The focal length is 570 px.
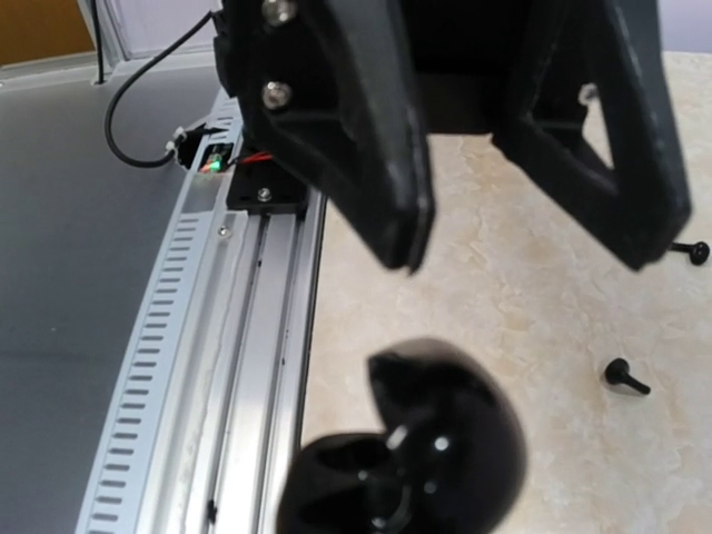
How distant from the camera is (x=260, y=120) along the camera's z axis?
0.130 meters

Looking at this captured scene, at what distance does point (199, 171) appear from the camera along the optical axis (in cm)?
52.0

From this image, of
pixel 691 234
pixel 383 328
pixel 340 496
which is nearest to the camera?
pixel 340 496

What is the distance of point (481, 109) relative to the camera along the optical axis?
153mm

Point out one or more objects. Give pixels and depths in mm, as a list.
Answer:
- slotted metal rail (223,367): 375 mm

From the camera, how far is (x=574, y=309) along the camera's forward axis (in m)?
0.381

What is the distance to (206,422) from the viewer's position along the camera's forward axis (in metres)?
0.349

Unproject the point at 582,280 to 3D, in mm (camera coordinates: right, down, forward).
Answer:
(169, 10, 397)

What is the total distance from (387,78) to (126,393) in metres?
0.344

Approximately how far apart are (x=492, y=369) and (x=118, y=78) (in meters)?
0.571

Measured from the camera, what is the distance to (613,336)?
1.193ft

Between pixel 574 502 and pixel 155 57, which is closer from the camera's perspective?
pixel 574 502

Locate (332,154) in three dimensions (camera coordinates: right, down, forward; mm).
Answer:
(-4, -22, 109)

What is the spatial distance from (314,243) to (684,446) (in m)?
0.299

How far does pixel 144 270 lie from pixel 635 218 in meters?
0.405

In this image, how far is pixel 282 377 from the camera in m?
0.367

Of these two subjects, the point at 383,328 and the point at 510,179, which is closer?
the point at 383,328

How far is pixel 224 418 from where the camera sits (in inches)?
13.78
